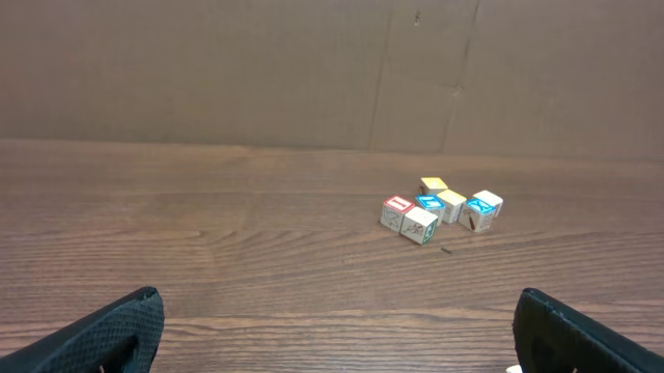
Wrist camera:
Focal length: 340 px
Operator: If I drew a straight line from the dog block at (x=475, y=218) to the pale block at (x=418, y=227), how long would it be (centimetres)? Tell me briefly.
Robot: It comes to 9.0 centimeters.
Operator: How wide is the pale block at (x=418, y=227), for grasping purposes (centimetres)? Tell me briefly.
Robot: Around 3.7 centimeters, I'd say.
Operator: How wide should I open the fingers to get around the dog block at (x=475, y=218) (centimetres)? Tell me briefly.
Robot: 3.8 centimeters, roughly.
